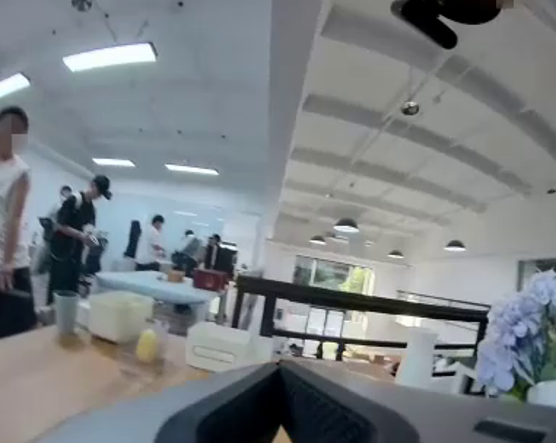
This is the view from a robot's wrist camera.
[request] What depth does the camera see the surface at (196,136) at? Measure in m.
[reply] ~5.024 metres.
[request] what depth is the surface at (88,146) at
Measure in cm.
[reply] ~488.0 centimetres.
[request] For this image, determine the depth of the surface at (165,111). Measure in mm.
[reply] ~4067 millimetres.
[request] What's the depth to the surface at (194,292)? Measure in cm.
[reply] ~170.0 centimetres.
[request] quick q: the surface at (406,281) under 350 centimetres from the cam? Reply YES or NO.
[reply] NO.
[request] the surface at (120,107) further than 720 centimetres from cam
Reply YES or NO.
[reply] NO.
